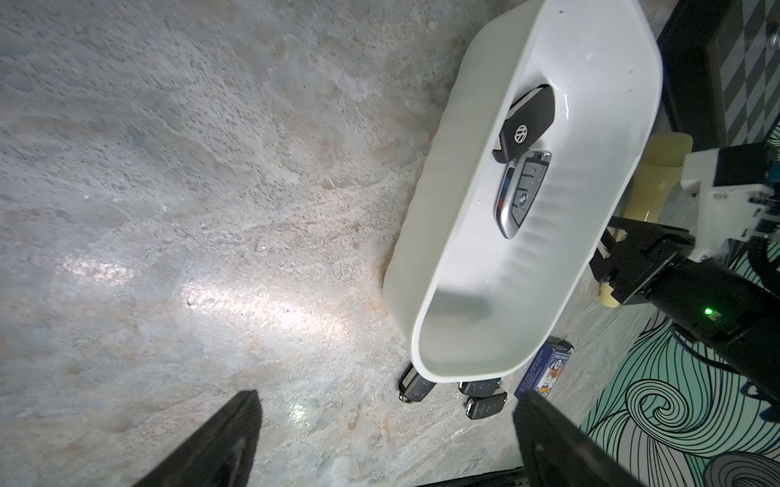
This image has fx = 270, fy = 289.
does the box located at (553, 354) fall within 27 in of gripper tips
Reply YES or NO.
YES.
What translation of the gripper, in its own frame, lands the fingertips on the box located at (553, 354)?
Right: 9.5 in, down: 8.5 in, forward: 8.7 in.
